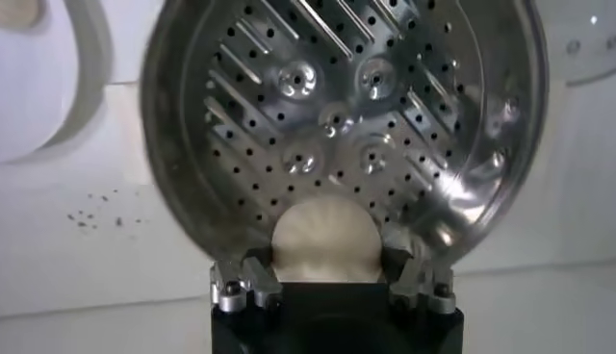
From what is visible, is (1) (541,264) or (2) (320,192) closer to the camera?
(2) (320,192)

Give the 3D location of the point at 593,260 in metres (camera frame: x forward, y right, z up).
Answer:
(0.565, 0.503, -0.142)

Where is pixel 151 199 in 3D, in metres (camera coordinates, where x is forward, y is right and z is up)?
(0.473, -0.238, -0.028)

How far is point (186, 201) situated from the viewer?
258 mm

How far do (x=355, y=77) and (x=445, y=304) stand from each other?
0.676 feet

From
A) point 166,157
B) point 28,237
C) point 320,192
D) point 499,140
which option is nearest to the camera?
point 166,157

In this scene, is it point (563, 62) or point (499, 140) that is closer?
point (499, 140)

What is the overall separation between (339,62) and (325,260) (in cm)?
17.2

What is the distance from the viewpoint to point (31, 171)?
449 mm

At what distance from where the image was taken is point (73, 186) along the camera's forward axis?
460mm

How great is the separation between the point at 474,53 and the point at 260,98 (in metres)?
0.20

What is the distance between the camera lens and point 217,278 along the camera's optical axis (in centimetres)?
16.2

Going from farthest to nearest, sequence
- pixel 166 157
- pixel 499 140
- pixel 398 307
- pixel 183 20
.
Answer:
pixel 499 140 > pixel 166 157 > pixel 183 20 > pixel 398 307

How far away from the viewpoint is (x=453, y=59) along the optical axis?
0.28m

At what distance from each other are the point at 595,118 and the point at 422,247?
1.318 ft

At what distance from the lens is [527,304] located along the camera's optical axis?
1.583 feet

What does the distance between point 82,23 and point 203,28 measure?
24.5 cm

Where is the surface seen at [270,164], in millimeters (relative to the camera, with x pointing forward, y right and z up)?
(312, -40, 16)

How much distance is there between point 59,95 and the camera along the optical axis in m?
0.40

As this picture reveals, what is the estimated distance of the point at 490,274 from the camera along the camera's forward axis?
553 mm

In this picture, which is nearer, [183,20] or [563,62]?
[183,20]

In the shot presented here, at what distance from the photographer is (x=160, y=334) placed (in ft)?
1.54

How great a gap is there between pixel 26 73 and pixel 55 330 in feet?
1.25
